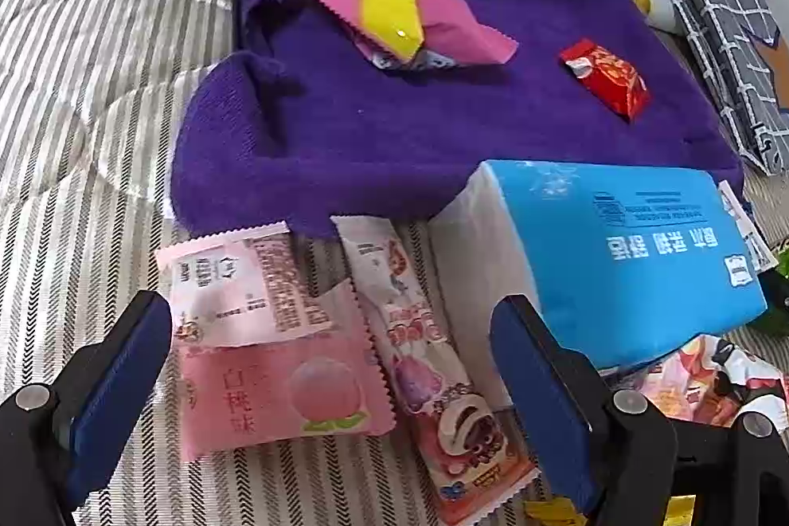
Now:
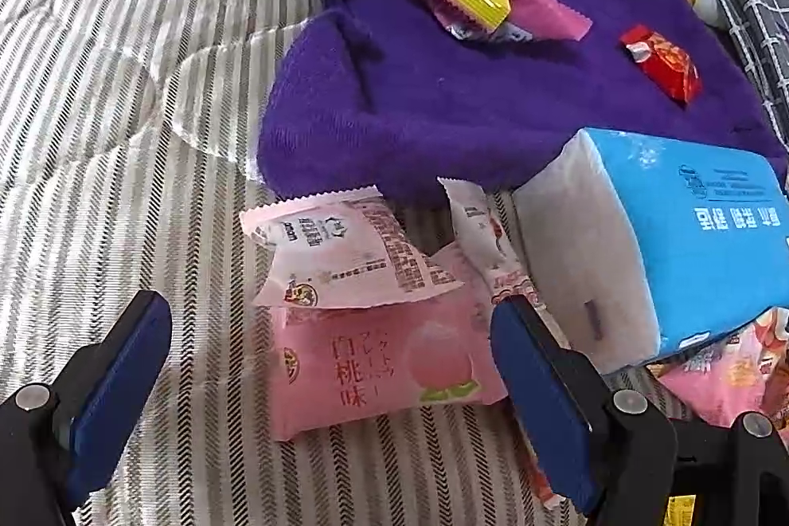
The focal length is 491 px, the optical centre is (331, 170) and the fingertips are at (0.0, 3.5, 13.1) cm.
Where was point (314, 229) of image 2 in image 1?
[207, 270]
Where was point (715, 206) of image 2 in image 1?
[633, 232]
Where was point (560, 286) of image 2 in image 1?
[466, 319]
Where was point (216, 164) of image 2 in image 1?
[135, 204]
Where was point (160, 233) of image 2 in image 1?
[83, 271]
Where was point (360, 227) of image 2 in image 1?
[248, 267]
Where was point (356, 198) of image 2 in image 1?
[259, 236]
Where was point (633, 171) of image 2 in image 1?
[535, 204]
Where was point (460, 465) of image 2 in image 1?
[361, 491]
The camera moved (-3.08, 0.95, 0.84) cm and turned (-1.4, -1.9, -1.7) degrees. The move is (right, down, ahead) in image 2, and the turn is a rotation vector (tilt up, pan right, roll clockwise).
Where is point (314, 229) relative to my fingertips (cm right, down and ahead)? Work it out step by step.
In image 1: (207, 270)
Lens distortion: small
Corrected for the turn = (207, 270) rotated by (1.4, 1.9, 1.7) degrees = (222, 253)
Parallax in x = 222 - 314 = -92 px
Pixels from centre = 222 - 331 = -109 px
Depth = (focal length · move right - pixels from centre · move ahead) / parallax = (491 · (-3.08) - (-109) · 0.84) / (-92) = (-1512.28 - (-91.56)) / (-92) = -1420.72 / (-92) = 15.4 cm
Right of the camera = (x - centre x) · depth / focal length = (314 - 331) · 15.4 / 491 = -0.5 cm
Down from the camera = (y - centre y) · depth / focal length = (229 - 170) · 15.4 / 491 = 1.9 cm
Offset = (right, down, depth) - fingertips = (-0.5, 1.9, 15.4) - (0.0, 3.5, 13.1) = (-0.5, -1.6, 2.3) cm
If I closed now, would that point be between the fingertips? no
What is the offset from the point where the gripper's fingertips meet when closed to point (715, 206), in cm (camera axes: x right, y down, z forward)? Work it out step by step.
In image 1: (633, 232)
Lens distortion: too large to triangulate
Depth ≈ 15.0 cm
Right of the camera ≈ 15.2 cm
Down from the camera ≈ 1.4 cm
Offset = (right, down, depth) - fingertips = (15.2, 1.4, 15.0) - (0.0, 3.5, 13.1) = (15.2, -2.1, 1.9) cm
If I closed now, would that point be between the fingertips? no
